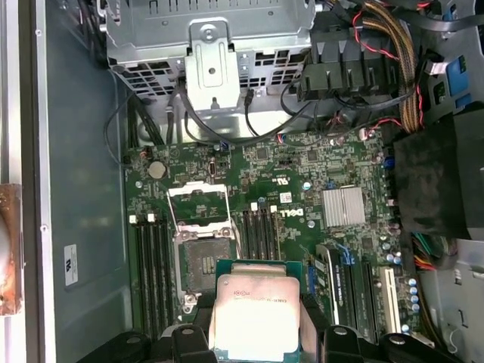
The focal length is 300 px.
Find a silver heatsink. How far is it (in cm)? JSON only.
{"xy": [343, 203], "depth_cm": 33.7}
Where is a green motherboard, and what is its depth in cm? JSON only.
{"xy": [311, 206], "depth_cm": 34.5}
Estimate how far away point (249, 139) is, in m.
0.343
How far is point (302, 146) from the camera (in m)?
0.348
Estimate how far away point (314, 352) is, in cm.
11.4
